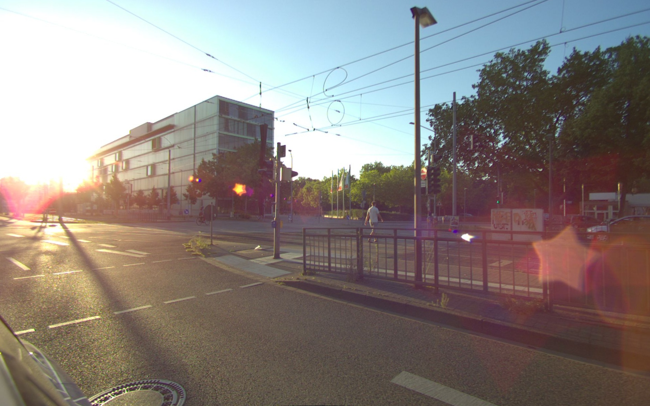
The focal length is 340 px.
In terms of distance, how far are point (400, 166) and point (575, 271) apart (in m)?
74.5

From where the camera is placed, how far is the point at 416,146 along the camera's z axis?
545 cm

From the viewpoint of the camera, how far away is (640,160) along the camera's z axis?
19.3m

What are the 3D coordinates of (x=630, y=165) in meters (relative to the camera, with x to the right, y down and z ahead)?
(18.89, -2.13, 20.57)

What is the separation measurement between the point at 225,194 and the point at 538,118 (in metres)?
51.7

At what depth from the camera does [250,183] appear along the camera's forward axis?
57.5 meters

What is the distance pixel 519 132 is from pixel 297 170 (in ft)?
85.4

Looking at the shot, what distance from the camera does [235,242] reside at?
1345 centimetres

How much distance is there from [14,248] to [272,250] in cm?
993

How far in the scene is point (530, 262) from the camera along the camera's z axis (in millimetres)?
8626

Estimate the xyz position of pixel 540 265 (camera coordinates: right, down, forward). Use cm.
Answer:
(519, 146, 795)

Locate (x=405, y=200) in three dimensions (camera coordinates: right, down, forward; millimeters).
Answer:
(20133, -373, 79780)

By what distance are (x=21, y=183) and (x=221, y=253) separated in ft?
199

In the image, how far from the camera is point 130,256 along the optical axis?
32.5 feet

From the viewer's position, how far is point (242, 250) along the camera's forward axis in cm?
1131

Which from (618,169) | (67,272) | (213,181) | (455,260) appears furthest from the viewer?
(213,181)

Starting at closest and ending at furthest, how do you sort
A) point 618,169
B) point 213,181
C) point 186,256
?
point 186,256 → point 618,169 → point 213,181

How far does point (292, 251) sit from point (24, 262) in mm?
7284

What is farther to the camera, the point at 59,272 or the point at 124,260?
the point at 124,260

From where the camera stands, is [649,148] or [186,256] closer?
[186,256]

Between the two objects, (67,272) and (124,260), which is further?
(124,260)

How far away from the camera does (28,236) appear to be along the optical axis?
1769cm

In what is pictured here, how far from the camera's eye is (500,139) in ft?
114
